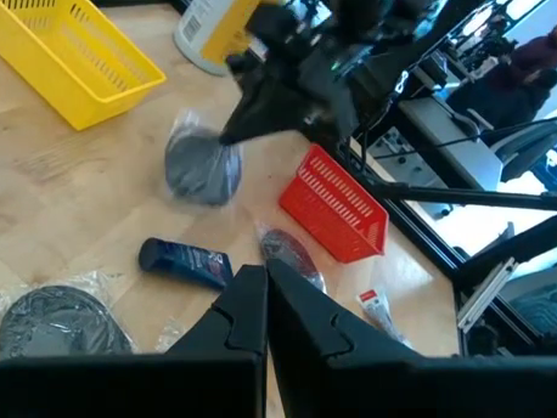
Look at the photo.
<question>Do we move right or left to line up with the round dark grey disc at (58, 322)?</question>
<answer>left</answer>
<question>Can you tell how far the round dark grey disc at (58, 322) is from the camera, in centimetres?</question>
<answer>26.3</answer>
<question>Homework: given the wrist camera view, must the robot's hand move up or down to point directly at the round dark grey disc at (58, 322)?</question>
<answer>down</answer>
